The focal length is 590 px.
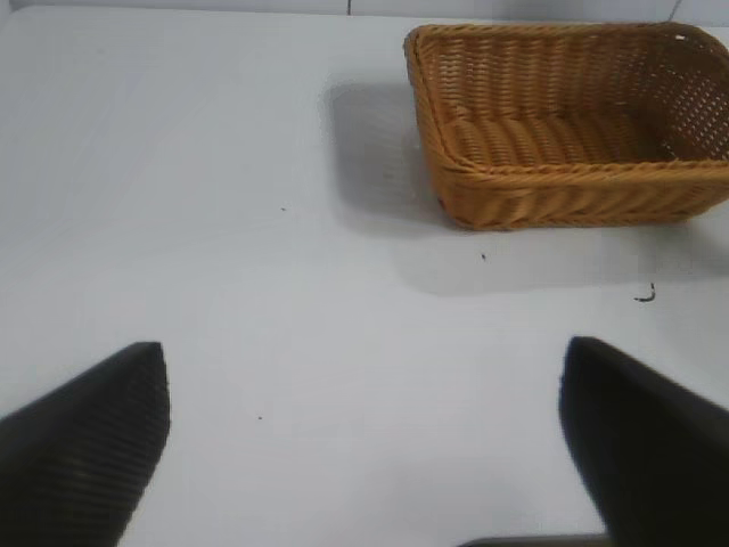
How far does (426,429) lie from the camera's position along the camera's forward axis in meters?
0.349

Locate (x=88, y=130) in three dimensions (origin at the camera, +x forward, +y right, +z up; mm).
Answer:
(476, -228, 103)

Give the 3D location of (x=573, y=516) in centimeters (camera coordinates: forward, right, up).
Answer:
(32.8, 11.2, -14.3)

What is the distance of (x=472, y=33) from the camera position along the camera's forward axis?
0.473m

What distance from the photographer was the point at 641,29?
1.612ft

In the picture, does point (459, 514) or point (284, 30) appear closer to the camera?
point (459, 514)

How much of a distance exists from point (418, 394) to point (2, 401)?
0.784ft

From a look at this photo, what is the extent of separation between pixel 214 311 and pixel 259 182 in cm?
11.9

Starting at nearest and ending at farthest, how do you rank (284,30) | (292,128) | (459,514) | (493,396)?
(459,514), (493,396), (292,128), (284,30)

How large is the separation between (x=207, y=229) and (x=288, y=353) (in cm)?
11.7

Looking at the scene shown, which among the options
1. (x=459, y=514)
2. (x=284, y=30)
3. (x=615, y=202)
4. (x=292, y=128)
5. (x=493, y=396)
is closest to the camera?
(x=459, y=514)

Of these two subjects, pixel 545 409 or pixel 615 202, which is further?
pixel 615 202

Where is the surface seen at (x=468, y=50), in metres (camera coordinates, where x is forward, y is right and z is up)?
(0.481, 0.079, 0.169)

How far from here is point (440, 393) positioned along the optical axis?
362mm

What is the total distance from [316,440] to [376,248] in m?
0.146

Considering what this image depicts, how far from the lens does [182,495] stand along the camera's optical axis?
1.034 feet

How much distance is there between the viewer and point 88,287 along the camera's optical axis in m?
0.385

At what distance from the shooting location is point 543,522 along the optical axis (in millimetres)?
324

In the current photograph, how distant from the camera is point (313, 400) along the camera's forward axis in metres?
0.352

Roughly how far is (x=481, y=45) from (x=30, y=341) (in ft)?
1.278

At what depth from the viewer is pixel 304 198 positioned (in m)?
0.450

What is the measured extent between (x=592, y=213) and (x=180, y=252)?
298mm
